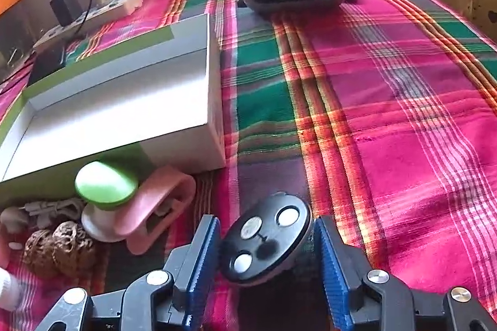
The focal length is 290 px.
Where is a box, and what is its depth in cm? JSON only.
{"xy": [141, 105], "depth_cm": 21.7}
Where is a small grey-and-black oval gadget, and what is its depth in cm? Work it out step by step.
Position in the image: (260, 246)
Opposite edges: (235, 284), (295, 195)
Apparent span = √((295 − 235)² + (284 − 195)²) = 107 px
True span ≈ 4.2 cm
Depth = focal length × true span ÷ apparent span = 290 × 4.2 ÷ 107 = 11.4 cm
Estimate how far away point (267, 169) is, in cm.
15.7
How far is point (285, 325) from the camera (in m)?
0.102
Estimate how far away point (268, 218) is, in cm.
11.1
